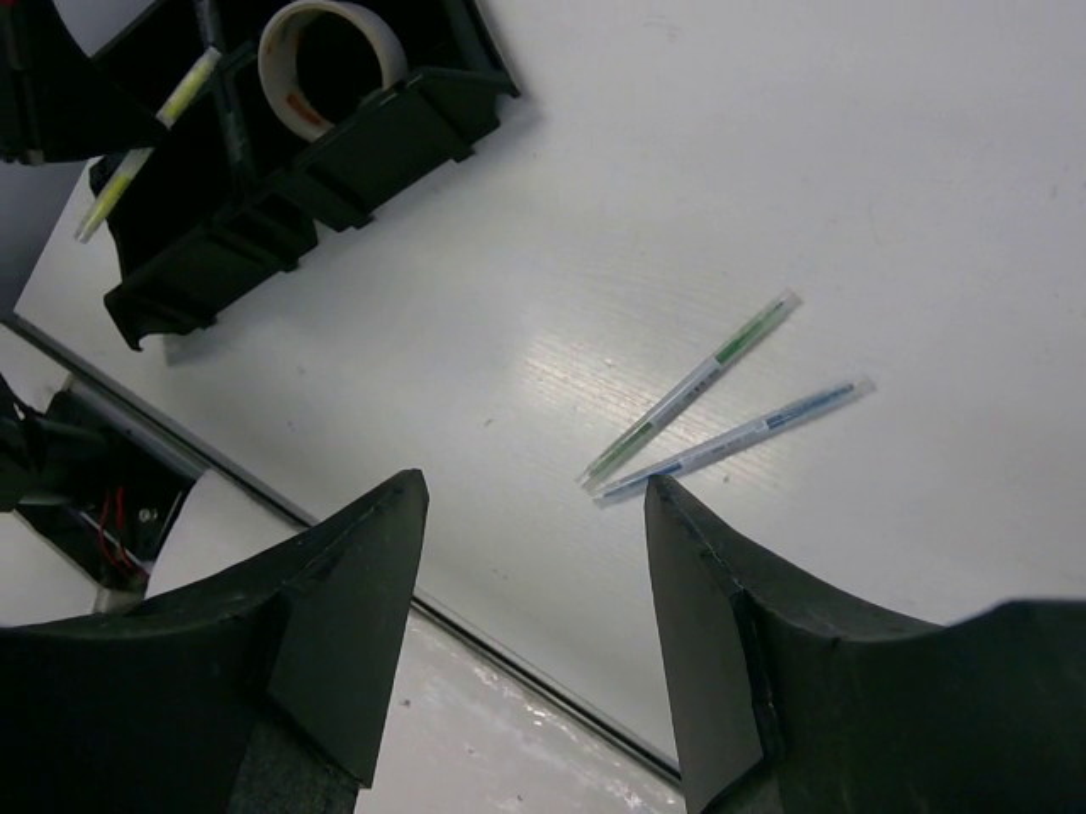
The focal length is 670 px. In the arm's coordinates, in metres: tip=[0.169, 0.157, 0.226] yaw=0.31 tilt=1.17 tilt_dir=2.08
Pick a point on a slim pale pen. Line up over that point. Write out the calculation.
Slim pale pen: at (823, 402)
Going straight down, the gripper lands at: (723, 538)
Error right in the picture ~ 0.053 m
Error up in the picture ~ 0.065 m
Picture right, in the arm's axes = (cos(yaw), sin(yaw)) = (cos(0.31), sin(0.31)) = (0.952, 0.305)
Picture up, in the arm's axes = (-sin(yaw), cos(yaw)) = (-0.305, 0.952)
Move = error right * picture right + error up * picture up = 0.053 * (0.952, 0.305) + 0.065 * (-0.305, 0.952) = (0.031, 0.078) m
Target = tip + move = (0.169, 0.157) + (0.031, 0.078) = (0.200, 0.235) m
Length of the move = sqrt(0.031**2 + 0.078**2) = 0.084 m
Lined up before the move (within 0.02 m)? 0.084 >= 0.02, so no
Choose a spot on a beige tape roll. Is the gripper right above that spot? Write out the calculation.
Beige tape roll: at (277, 63)
Going straight down, the gripper lands at: (723, 538)
Error right in the picture ~ -0.249 m
Error up in the picture ~ 0.299 m
Picture right, in the arm's axes = (cos(yaw), sin(yaw)) = (cos(0.31), sin(0.31)) = (0.952, 0.305)
Picture up, in the arm's axes = (-sin(yaw), cos(yaw)) = (-0.305, 0.952)
Move = error right * picture right + error up * picture up = -0.249 * (0.952, 0.305) + 0.299 * (-0.305, 0.952) = (-0.328, 0.209) m
Target = tip + move = (0.169, 0.157) + (-0.328, 0.209) = (-0.159, 0.366) m
Length of the move = sqrt((-0.328)**2 + 0.209**2) = 0.389 m
Lined up (within 0.02 m)? 0.389 >= 0.02, so no
